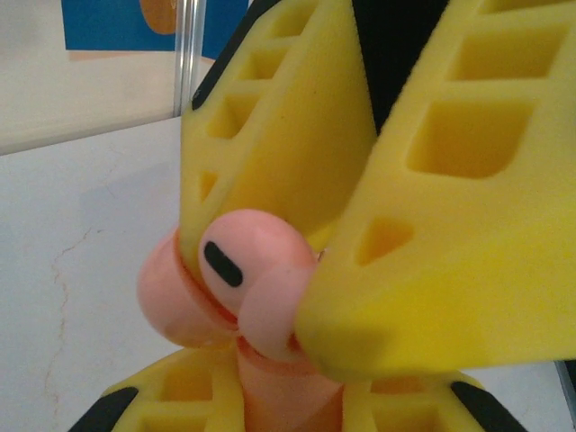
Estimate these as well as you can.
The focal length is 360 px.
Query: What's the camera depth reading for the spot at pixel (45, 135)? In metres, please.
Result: 0.553 metres or so.
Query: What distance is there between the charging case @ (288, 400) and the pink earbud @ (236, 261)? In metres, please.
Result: My estimate is 0.029 metres.
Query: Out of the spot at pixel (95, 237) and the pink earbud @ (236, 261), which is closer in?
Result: The pink earbud @ (236, 261) is closest.
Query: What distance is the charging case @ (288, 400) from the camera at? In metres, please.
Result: Its depth is about 0.058 metres.
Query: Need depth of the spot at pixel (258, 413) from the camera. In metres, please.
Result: Around 0.061 metres.
